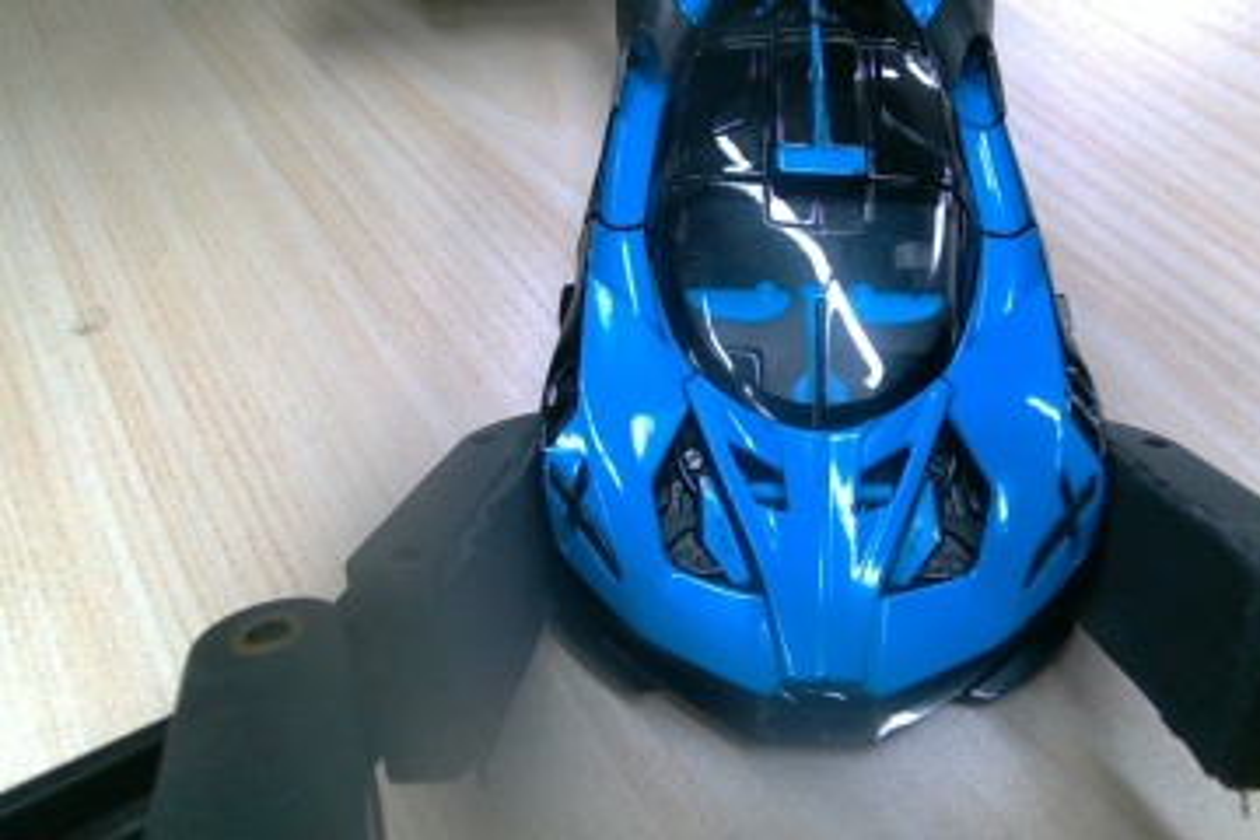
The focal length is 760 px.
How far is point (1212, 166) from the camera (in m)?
0.146
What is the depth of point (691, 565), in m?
0.079
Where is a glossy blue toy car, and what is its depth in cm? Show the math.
Pixel: (820, 418)
Opposite edges: (551, 371), (1083, 371)
Size in the image = 1083 - 551 = 532 px
True size ≈ 5.7 cm
Distance from the camera = focal length · true size / size in the image = 760 · 5.7 / 532 = 8.1 cm
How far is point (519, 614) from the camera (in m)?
0.077
